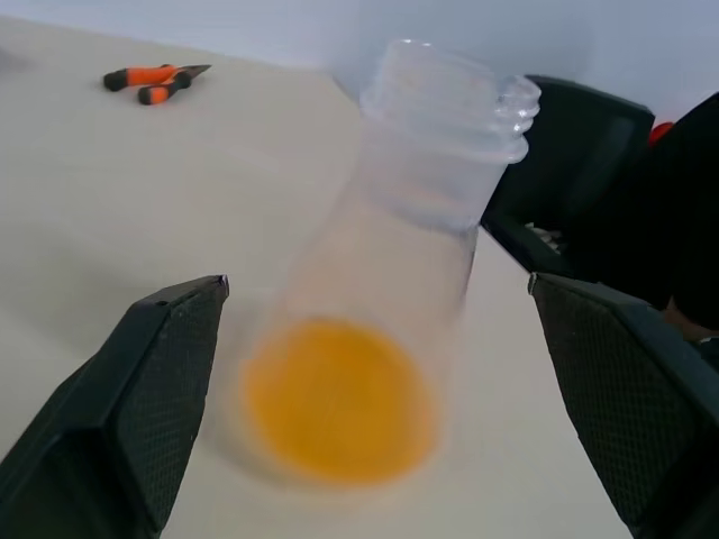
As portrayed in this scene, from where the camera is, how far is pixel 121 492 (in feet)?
0.196

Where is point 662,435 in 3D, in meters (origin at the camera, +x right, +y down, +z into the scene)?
(0.044, 0.024, 0.061)

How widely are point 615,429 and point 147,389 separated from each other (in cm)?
7.2

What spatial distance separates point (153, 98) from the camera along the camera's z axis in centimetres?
48.4

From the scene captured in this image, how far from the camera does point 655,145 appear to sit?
884mm

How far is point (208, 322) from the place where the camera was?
0.090 m

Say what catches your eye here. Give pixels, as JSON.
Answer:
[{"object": "orange liquid", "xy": [336, 400]}]

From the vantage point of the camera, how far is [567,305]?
85 millimetres

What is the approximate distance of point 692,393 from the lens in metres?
0.057

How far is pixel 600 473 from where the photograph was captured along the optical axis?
0.236 feet

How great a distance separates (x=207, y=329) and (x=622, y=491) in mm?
78

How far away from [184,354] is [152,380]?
1.2cm

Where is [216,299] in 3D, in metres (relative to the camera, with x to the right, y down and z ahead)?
(-0.030, 0.007, 0.096)

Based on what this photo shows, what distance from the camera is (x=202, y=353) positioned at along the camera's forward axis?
0.086m
